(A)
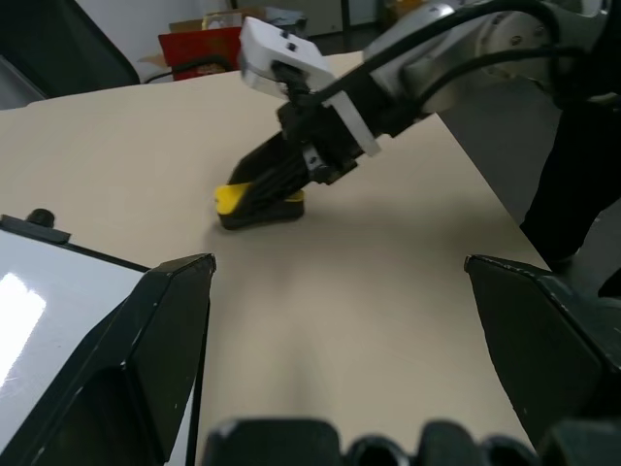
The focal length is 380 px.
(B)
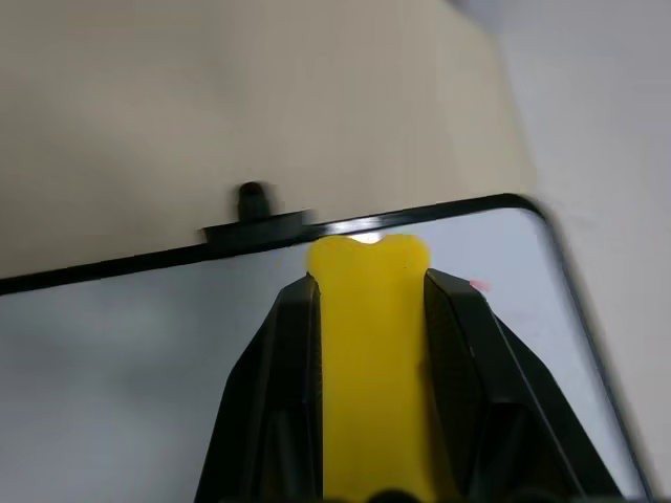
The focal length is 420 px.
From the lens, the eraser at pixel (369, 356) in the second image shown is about 88 mm away.
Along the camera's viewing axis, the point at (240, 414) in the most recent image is 62 mm out.
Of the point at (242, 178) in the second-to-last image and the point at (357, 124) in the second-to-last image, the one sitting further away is the point at (242, 178) in the second-to-last image.
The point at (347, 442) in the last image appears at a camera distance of 79 mm.
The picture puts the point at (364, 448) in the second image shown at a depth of 78 mm.
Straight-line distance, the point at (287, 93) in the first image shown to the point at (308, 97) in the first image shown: 21 mm.
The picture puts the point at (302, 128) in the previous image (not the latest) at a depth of 248 mm.
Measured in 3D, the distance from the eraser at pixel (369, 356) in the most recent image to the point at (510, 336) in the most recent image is 29 mm.
